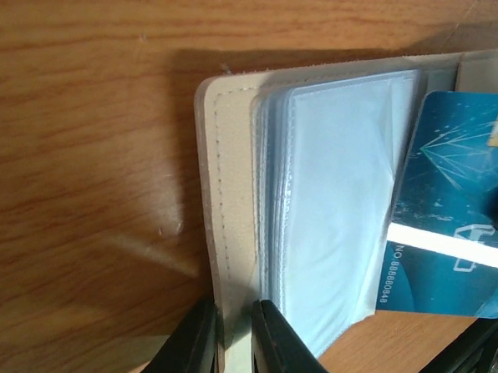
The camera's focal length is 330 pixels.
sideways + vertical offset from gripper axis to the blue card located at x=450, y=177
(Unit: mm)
73 millimetres right; 33 millimetres up

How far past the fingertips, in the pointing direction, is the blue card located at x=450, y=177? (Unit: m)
0.03 metres

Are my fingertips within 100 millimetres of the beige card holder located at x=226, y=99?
yes

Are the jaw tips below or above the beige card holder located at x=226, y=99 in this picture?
below

